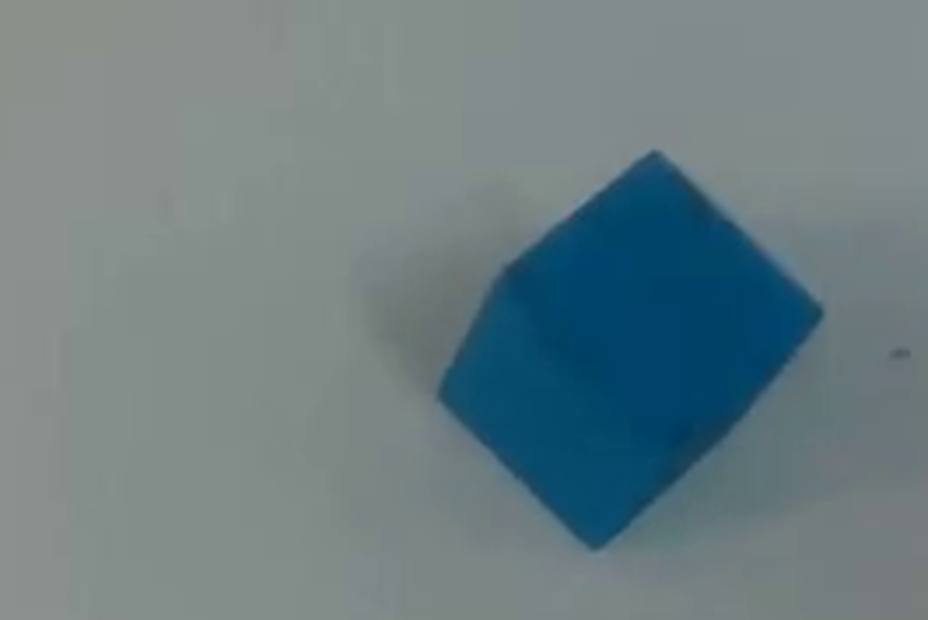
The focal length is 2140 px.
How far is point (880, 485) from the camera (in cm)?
47.2
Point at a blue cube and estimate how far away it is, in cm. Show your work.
Pixel: (625, 341)
Opposite edges: (505, 463), (740, 227)
Apparent size = sqrt((740 - 505)^2 + (463 - 227)^2) = 333 px
Physical size ≈ 6.7 cm
Depth = focal length * physical size / apparent size = 2140 * 6.7 / 333 = 43.1 cm
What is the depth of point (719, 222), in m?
0.433
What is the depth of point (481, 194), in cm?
48.5
